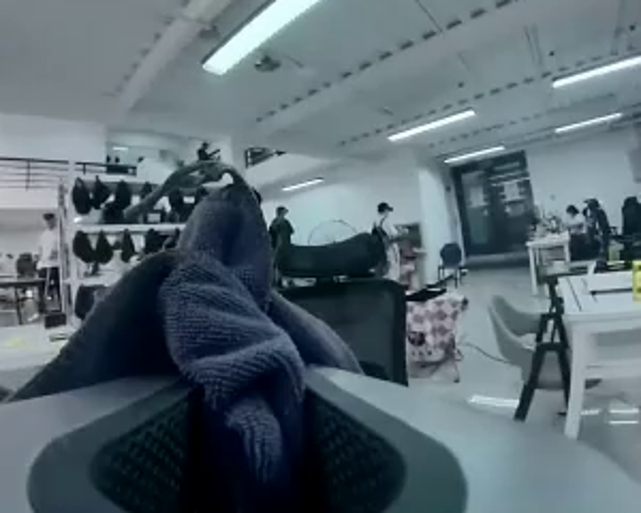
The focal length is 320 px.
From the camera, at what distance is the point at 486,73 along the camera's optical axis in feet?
11.491

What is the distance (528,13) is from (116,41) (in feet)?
11.420

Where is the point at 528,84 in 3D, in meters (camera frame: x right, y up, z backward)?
(2.959, 2.203, -3.776)

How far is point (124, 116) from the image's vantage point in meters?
2.859

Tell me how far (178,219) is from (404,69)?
8.885 ft

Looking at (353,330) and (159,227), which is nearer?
(353,330)

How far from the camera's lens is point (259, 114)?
148.85 inches

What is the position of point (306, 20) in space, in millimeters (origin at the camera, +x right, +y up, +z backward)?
(-44, 1873, -2161)

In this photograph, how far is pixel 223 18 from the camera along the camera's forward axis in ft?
6.304

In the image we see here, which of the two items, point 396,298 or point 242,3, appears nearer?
point 396,298

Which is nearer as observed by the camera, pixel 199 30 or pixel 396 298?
pixel 396 298

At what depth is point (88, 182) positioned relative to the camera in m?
2.084

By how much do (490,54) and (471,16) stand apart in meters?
0.878

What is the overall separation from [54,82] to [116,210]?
1.443 m

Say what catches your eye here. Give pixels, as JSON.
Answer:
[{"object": "cloth", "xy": [214, 319]}]

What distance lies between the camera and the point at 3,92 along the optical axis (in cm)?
188.5

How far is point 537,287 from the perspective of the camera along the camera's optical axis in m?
4.427

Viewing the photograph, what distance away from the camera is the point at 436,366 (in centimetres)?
277.8
